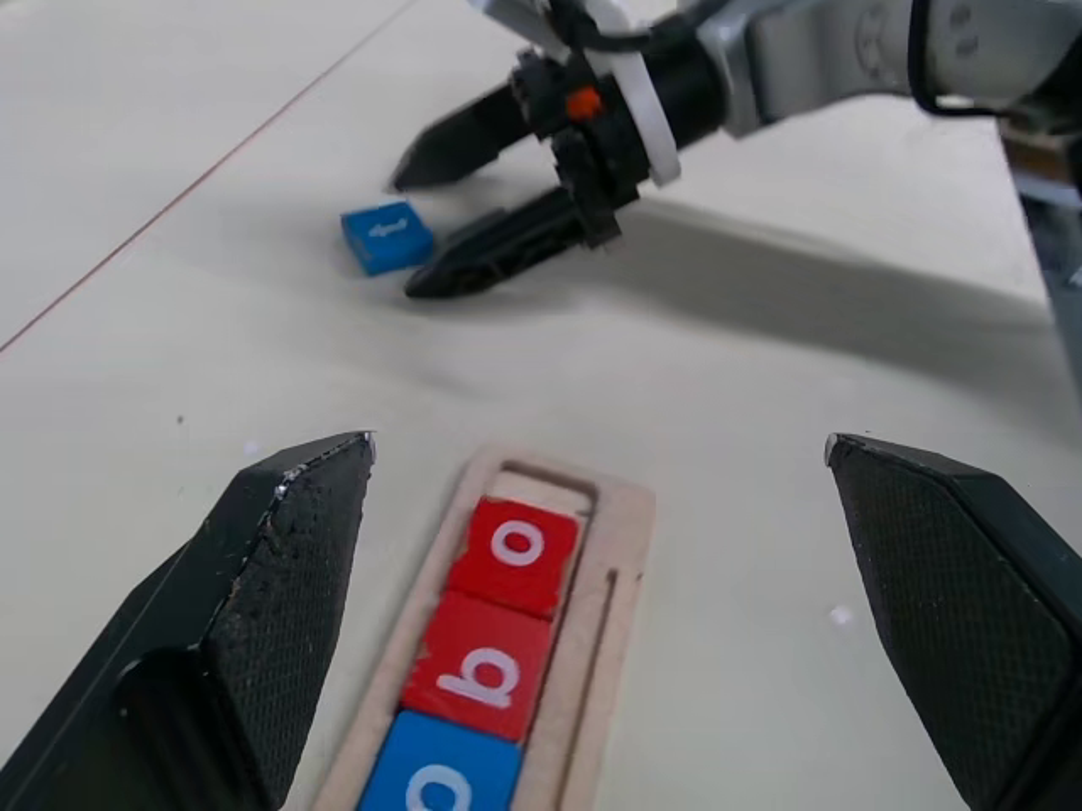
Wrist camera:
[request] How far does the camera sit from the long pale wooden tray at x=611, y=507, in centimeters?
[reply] The long pale wooden tray at x=611, y=507 lies at roughly 20.0 centimeters from the camera.
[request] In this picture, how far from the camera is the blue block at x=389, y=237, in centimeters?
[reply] The camera is separated from the blue block at x=389, y=237 by 26.5 centimeters.
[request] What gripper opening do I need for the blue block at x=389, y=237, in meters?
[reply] The real-world width of the blue block at x=389, y=237 is close to 0.030 meters.
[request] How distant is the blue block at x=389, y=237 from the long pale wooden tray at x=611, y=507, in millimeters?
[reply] The Euclidean distance from the long pale wooden tray at x=611, y=507 to the blue block at x=389, y=237 measures 143 millimeters.
